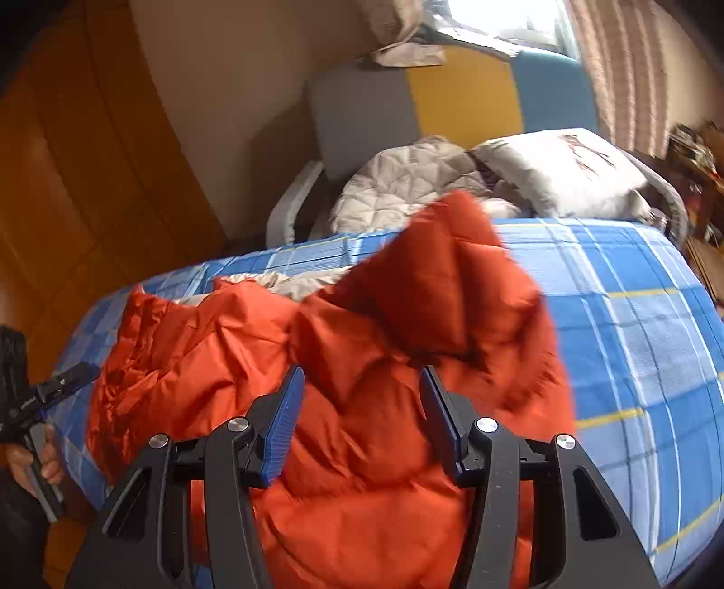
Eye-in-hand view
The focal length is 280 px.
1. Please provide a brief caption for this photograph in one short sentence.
A robotic gripper is positioned over a puffy red item on a bed.
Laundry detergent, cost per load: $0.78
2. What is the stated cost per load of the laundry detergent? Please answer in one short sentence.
The stated cost is $0.78 per load.
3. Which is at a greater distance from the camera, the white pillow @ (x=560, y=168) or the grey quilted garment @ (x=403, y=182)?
grey quilted garment
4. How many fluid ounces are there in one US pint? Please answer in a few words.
16 US fluid ounces
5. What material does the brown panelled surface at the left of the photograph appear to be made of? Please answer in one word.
Wood
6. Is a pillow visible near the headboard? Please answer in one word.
Yes
